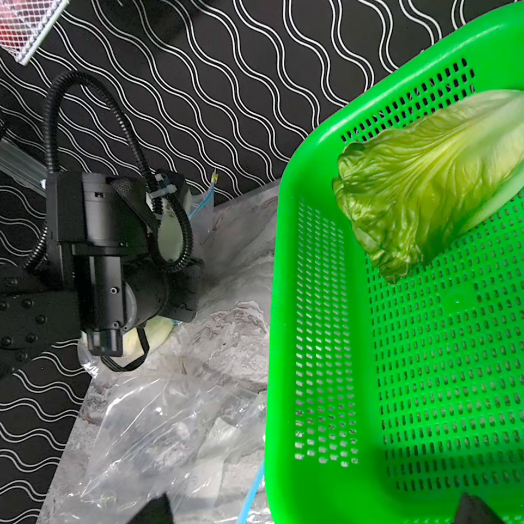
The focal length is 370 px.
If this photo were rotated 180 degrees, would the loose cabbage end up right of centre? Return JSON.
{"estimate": "no"}
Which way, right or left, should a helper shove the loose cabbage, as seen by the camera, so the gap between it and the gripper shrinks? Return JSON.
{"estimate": "left"}
